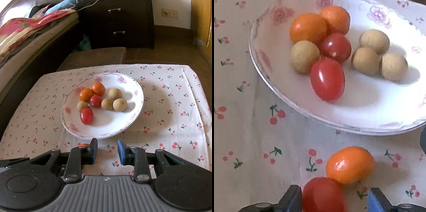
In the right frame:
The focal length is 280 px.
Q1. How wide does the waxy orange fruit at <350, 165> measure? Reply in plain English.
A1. For the waxy orange fruit at <350, 165>, the width is 2.4 centimeters.

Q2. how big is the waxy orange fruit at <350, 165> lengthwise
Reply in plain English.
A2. In the real world, the longest dimension of the waxy orange fruit at <350, 165> is about 3.5 centimeters.

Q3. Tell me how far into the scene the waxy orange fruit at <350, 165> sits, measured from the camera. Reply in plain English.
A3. Measured from the camera, the waxy orange fruit at <350, 165> is 18.2 centimeters away.

